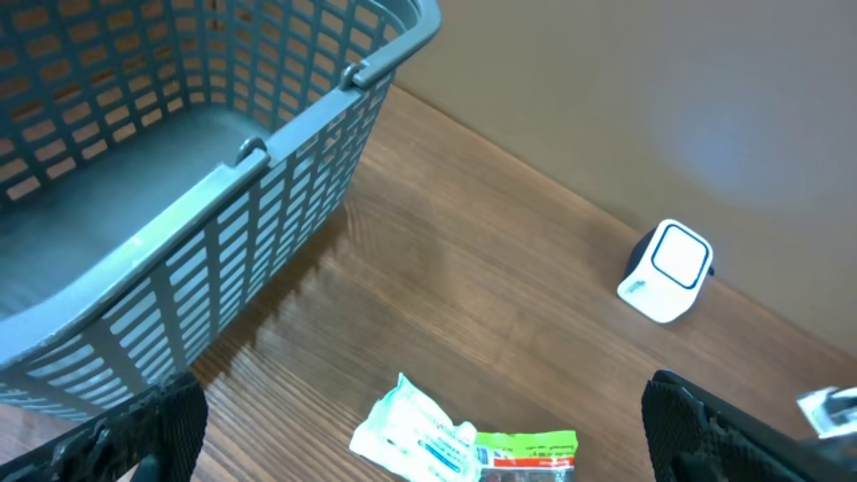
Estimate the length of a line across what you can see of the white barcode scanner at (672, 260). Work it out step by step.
Actual size: about 13.9 cm
Edges: (639, 309), (693, 231)
Apparent size = sqrt((693 - 639)^2 + (309 - 231)^2) = 95 px
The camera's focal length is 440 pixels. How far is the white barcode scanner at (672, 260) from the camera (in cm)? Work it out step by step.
Depth = focal length * actual size / apparent size = 440 * 13.9 / 95 = 64.4 cm
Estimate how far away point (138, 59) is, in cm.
44.1
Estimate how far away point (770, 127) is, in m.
0.56
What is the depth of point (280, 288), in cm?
48.0
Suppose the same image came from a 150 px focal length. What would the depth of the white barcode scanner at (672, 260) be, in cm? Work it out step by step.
Depth = focal length * actual size / apparent size = 150 * 13.9 / 95 = 21.9 cm
